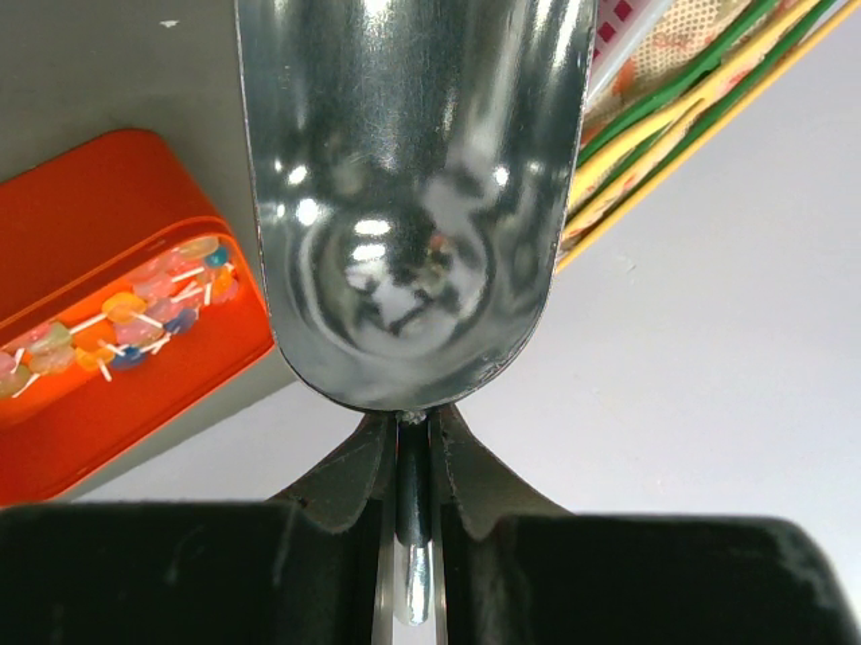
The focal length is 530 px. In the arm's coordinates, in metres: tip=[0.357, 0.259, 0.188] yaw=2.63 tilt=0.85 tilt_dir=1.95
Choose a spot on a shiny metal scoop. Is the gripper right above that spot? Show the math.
Shiny metal scoop: pixel (413, 124)
Going straight down, the gripper lands at: (84, 11)
Offset right in the picture ≈ 0.033 m
Offset up in the picture ≈ 0.056 m, ignoring height (the point only appears below the landing spot because of the viewpoint)
Picture right, in the arm's axes = (cos(yaw), sin(yaw)) = (cos(2.63), sin(2.63)) = (-0.872, 0.490)
Picture up, in the arm's axes = (-sin(yaw), cos(yaw)) = (-0.490, -0.872)
Move = offset right × picture right + offset up × picture up = 0.033 × (-0.872, 0.490) + 0.056 × (-0.490, -0.872) = (-0.056, -0.033) m
Target = tip + move = (0.357, 0.259) + (-0.056, -0.033) = (0.301, 0.226) m
Length of the move = √((-0.056)² + (-0.033)²) = 0.065 m
Lined up (within 0.02 m)? 0.065 ≥ 0.02, so no
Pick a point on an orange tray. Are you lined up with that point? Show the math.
Orange tray: pixel (115, 202)
Going straight down, the gripper lands at: (84, 11)
Offset right in the picture ≈ -0.039 m, ignoring height (the point only appears right of the landing spot because of the viewpoint)
Offset up in the picture ≈ -0.043 m
Picture right, in the arm's axes = (cos(yaw), sin(yaw)) = (cos(2.63), sin(2.63)) = (-0.872, 0.490)
Picture up, in the arm's axes = (-sin(yaw), cos(yaw)) = (-0.490, -0.872)
Move = offset right × picture right + offset up × picture up = -0.039 × (-0.872, 0.490) + (-0.043) × (-0.490, -0.872) = (0.055, 0.018) m
Target = tip + move = (0.357, 0.259) + (0.055, 0.018) = (0.412, 0.277) m
Length of the move = √(0.055² + 0.018²) = 0.058 m
Lined up (within 0.02 m)? 0.058 ≥ 0.02, so no
